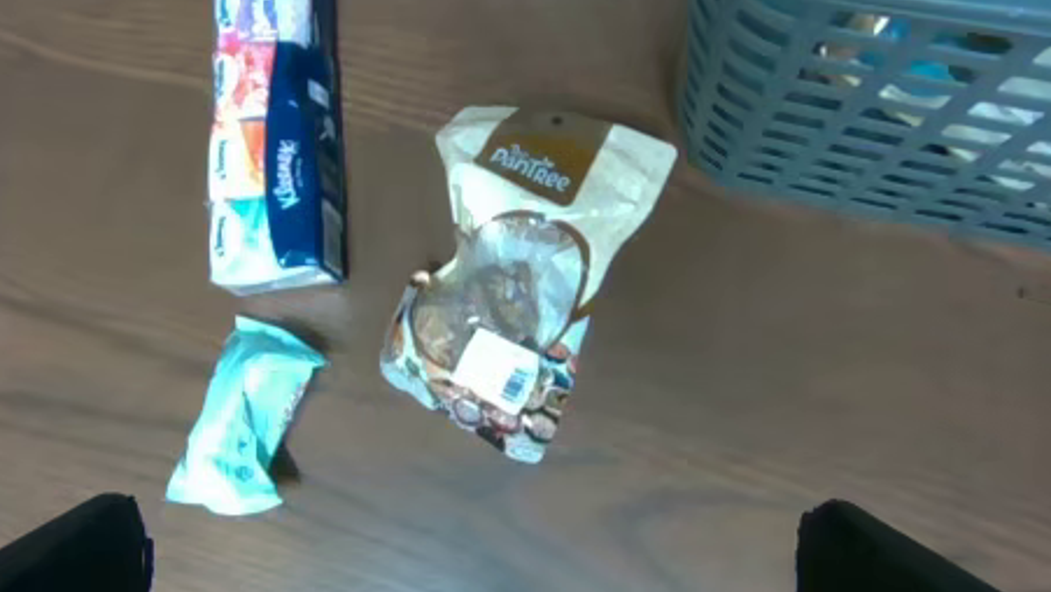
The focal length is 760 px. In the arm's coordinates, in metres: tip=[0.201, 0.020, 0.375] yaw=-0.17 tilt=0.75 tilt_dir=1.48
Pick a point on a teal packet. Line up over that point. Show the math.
Teal packet: pixel (269, 362)
Spot straight below the gripper: (514, 508)
Error right in the image ≈ -0.146 m
Error up in the image ≈ 0.083 m
Image right, in the arm's axes = (cos(yaw), sin(yaw)) = (cos(-0.17), sin(-0.17)) = (0.986, -0.169)
Image up, in the arm's axes = (-sin(yaw), cos(yaw)) = (0.169, 0.986)
Move = error right × image right + error up × image up = -0.146 × (0.986, -0.169) + 0.083 × (0.169, 0.986) = (-0.130, 0.107) m
Goal = tip + move = (0.201, 0.020) + (-0.130, 0.107) = (0.071, 0.127) m
Distance to move = √((-0.130)² + 0.107²) = 0.168 m
Lined up before moving (within 0.02 m)? 0.168 ≥ 0.02, so no
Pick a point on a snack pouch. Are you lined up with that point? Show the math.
Snack pouch: pixel (560, 175)
Spot straight below the gripper: (514, 508)
Error right in the image ≈ 0.031 m
Error up in the image ≈ 0.198 m
Image right, in the arm's axes = (cos(yaw), sin(yaw)) = (cos(-0.17), sin(-0.17)) = (0.986, -0.169)
Image up, in the arm's axes = (-sin(yaw), cos(yaw)) = (0.169, 0.986)
Move = error right × image right + error up × image up = 0.031 × (0.986, -0.169) + 0.198 × (0.169, 0.986) = (0.064, 0.190) m
Goal = tip + move = (0.201, 0.020) + (0.064, 0.190) = (0.265, 0.210) m
Distance to move = √(0.064² + 0.190²) = 0.200 m
Lined up (within 0.02 m)? 0.200 ≥ 0.02, so no
